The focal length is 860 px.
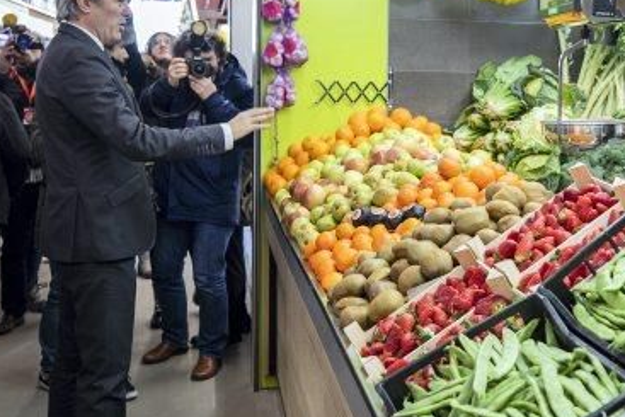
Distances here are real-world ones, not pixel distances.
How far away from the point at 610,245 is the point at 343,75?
3.72 metres

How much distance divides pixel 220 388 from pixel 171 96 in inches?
65.4

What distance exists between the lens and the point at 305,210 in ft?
13.6

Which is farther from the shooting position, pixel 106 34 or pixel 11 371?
pixel 11 371

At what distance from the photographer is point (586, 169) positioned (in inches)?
101

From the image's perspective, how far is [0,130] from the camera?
5.30 meters

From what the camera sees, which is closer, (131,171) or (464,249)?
(464,249)

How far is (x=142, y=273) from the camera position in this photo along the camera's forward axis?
749cm

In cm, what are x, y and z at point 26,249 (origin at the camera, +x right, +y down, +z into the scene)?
(-196, 26, 639)

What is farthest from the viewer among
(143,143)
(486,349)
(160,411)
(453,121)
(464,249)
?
(453,121)

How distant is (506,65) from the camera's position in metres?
5.35

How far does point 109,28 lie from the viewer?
10.7 ft

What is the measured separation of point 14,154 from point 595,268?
4251 millimetres

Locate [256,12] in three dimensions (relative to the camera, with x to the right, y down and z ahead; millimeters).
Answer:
(-345, -1219, 5344)

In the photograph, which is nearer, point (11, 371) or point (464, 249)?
point (464, 249)

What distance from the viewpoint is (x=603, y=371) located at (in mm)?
1424

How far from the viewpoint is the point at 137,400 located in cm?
488

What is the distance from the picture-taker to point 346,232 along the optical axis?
11.5 feet

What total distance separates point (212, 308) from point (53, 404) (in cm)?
176

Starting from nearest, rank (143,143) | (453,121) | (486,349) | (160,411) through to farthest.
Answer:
(486,349) < (143,143) < (160,411) < (453,121)

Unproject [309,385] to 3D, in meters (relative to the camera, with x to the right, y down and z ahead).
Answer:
(0.00, 0.60, 3.02)

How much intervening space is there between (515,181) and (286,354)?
56.4 inches

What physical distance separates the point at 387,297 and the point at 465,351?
84cm
